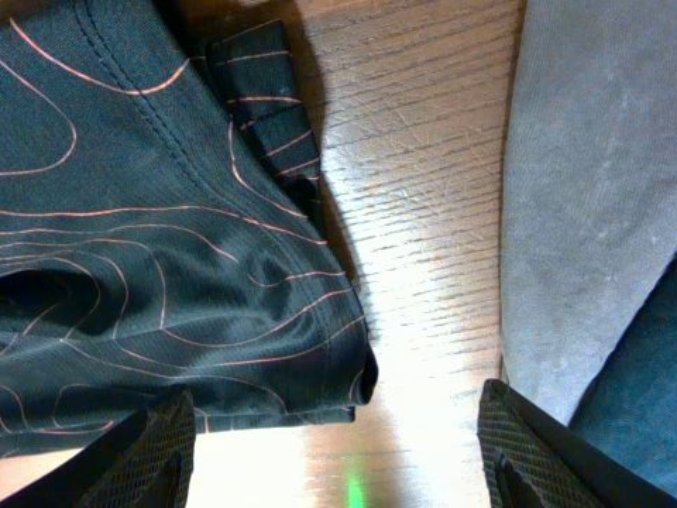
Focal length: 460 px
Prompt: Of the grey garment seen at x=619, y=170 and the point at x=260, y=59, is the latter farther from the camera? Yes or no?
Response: no

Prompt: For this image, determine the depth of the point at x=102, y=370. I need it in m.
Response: 0.200 m

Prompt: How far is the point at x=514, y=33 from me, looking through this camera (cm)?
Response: 11.9 cm

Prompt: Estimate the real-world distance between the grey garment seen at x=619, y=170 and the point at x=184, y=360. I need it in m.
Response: 0.175 m

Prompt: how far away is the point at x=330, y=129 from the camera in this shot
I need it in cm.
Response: 13.4 cm

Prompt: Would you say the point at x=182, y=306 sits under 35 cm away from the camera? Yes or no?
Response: yes

